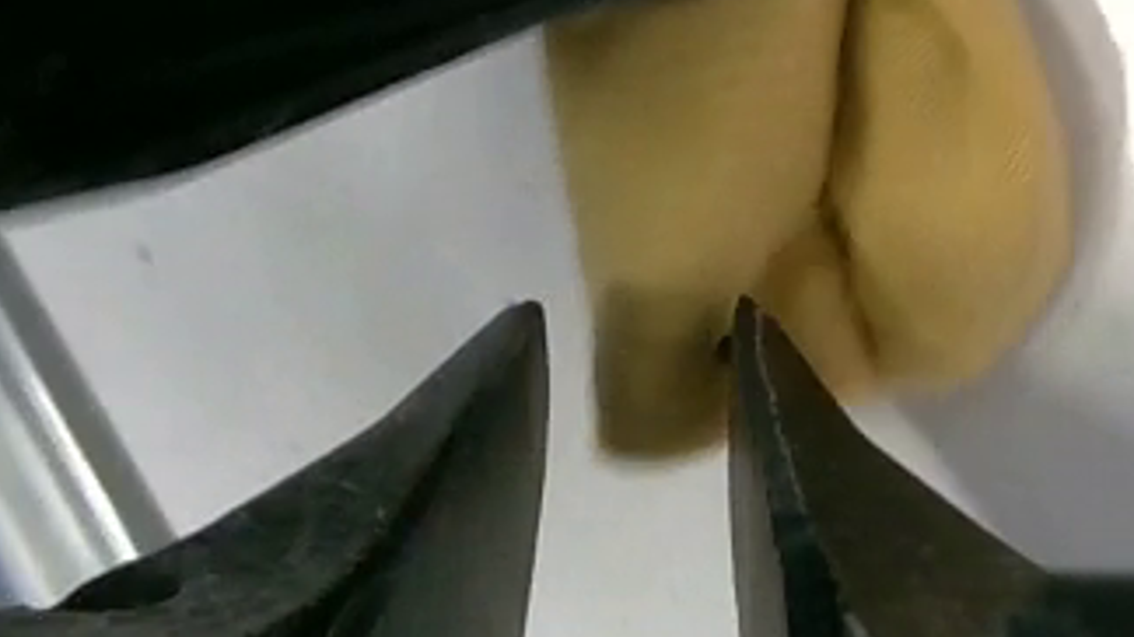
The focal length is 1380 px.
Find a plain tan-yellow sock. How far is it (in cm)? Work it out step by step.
Pixel: (820, 138)
Endpoints: (557, 108), (1031, 39)
Apparent size = √((1031 - 557)² + (108 - 39)²) = 479 px
Real size ≈ 5.4 cm
Depth = focal length × real size / apparent size = 1380 × 5.4 / 479 = 15.6 cm
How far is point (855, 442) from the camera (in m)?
0.10
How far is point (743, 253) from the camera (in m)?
0.15
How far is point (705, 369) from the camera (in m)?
0.16
